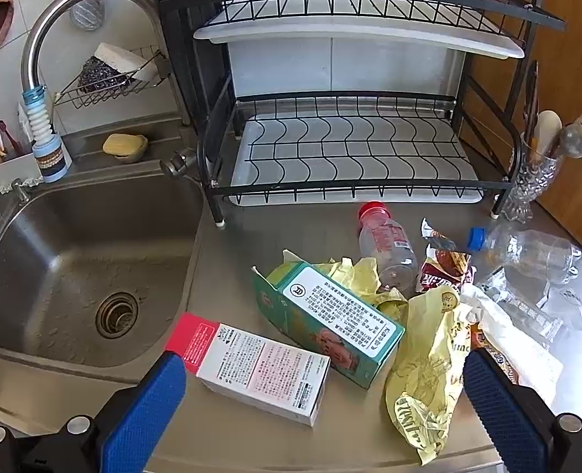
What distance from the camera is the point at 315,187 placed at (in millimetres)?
408

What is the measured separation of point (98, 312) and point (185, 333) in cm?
49.6

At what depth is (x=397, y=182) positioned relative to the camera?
0.395 m

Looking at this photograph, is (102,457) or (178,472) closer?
(102,457)

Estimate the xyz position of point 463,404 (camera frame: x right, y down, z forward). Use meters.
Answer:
(0.175, 0.173, 0.287)

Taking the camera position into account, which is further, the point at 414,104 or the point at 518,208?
the point at 414,104

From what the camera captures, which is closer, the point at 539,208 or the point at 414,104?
the point at 539,208

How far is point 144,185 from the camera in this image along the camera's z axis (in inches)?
24.40

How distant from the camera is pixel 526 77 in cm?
33.3

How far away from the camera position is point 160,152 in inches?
24.74

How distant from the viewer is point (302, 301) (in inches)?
11.65

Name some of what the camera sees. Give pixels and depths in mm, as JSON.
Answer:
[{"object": "sink", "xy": [67, 277], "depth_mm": 725}, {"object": "green carton", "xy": [332, 316], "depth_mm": 284}, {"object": "yellow wrapper", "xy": [429, 377], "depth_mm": 250}, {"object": "white-and-red box", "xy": [260, 371], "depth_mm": 279}]

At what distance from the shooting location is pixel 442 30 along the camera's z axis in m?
0.286

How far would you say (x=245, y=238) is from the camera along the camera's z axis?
45.9 cm

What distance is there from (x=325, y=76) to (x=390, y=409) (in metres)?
0.528

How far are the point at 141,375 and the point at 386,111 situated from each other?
1.867 ft

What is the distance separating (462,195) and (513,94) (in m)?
0.166

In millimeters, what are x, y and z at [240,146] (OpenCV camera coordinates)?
(-83, -145, 538)
